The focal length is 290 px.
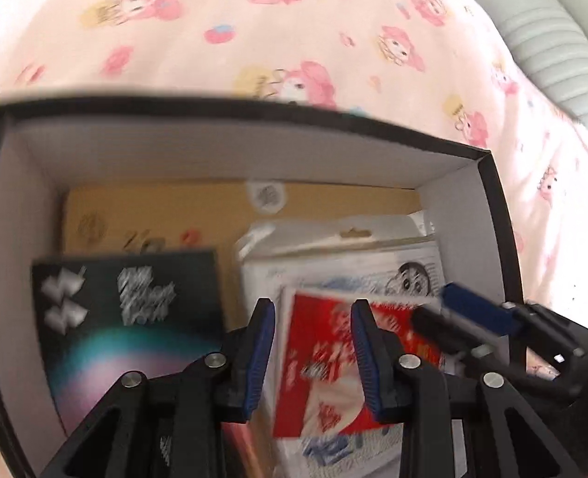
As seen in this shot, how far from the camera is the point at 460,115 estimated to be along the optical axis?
35.7 cm

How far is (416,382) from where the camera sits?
0.07 meters

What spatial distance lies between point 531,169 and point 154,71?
0.54m

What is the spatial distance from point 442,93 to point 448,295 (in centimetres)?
35.2

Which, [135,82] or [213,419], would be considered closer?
[213,419]

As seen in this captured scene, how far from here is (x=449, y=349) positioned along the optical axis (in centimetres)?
12.2

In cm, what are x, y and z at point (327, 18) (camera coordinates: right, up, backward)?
(4.1, 30.3, -30.4)

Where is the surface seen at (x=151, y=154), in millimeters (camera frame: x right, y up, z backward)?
(-86, 50, -150)

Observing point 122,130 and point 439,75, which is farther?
point 439,75

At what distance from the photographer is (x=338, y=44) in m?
0.30

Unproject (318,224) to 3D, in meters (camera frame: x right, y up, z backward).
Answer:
(0.019, 0.011, -0.219)

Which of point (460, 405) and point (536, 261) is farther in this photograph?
point (536, 261)

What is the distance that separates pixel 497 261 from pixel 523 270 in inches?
8.64

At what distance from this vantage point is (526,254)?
322 mm

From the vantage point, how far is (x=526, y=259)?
0.32 m

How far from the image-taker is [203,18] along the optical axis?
0.759 feet

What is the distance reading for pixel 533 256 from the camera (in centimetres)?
32.0

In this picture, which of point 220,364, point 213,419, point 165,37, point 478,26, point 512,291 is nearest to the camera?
point 213,419

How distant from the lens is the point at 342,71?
29.4 centimetres

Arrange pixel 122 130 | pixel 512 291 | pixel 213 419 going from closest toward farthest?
pixel 213 419
pixel 122 130
pixel 512 291

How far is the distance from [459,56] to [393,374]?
1.785 ft

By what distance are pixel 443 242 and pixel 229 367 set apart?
0.21 m

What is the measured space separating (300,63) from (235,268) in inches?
9.06
